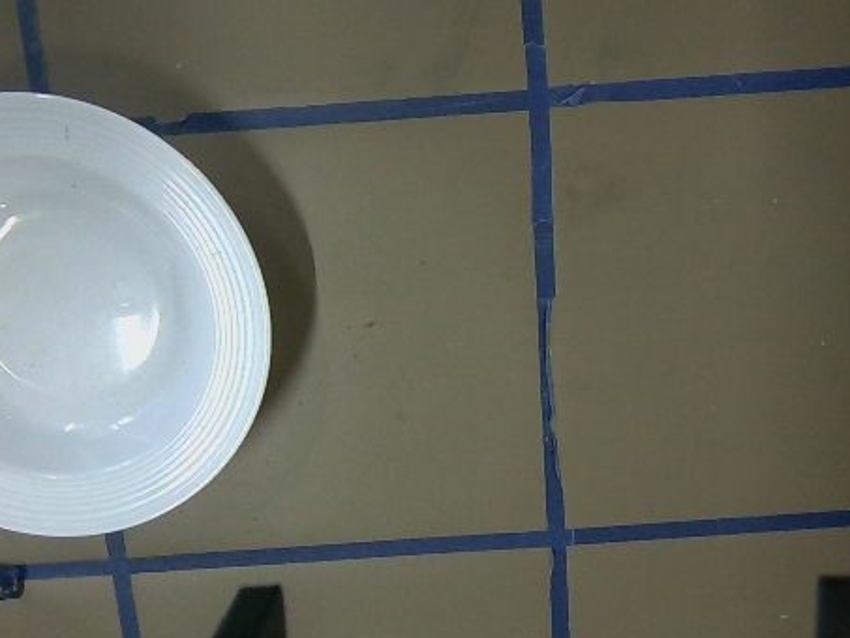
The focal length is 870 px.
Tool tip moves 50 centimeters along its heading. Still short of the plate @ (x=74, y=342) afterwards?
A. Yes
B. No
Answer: B.
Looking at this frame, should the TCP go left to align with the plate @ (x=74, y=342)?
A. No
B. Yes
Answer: B.
